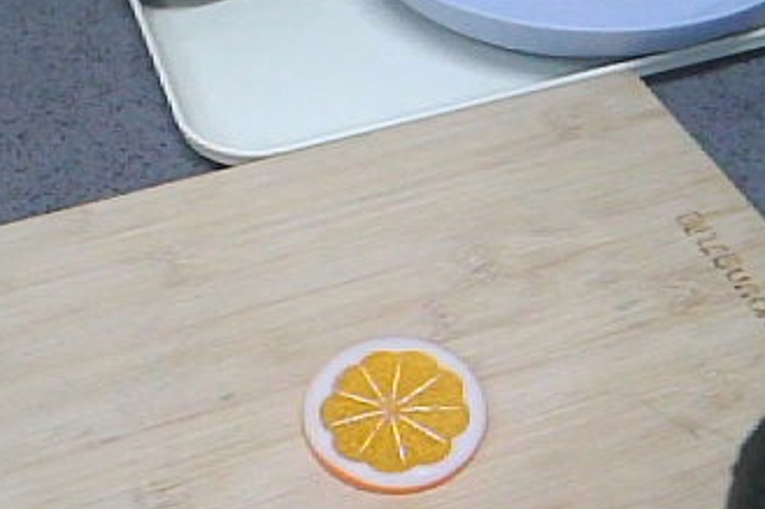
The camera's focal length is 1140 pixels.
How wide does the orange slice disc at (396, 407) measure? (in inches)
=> 2.2 inches
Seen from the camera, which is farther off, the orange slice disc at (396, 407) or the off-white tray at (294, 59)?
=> the off-white tray
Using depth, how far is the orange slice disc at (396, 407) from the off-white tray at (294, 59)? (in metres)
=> 0.207 metres
